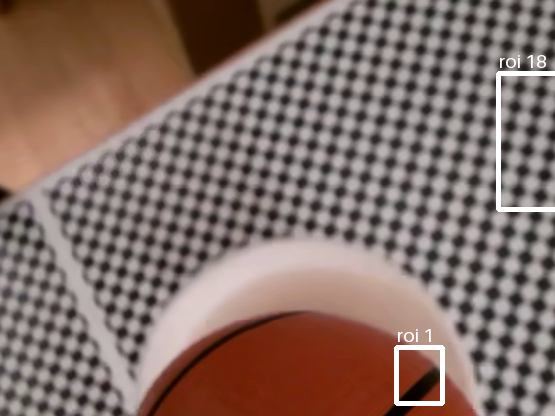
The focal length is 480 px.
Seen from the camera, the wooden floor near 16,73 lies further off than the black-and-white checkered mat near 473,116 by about 0.700 m.
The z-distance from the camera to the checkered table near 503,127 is 0.250 m.
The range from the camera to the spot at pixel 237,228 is 0.254 m.
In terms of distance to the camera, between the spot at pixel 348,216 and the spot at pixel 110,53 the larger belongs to the spot at pixel 110,53.
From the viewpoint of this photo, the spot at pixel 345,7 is 0.275 m away.
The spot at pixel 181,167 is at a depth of 0.262 m.
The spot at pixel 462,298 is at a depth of 0.236 m.
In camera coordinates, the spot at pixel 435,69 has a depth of 0.261 m.
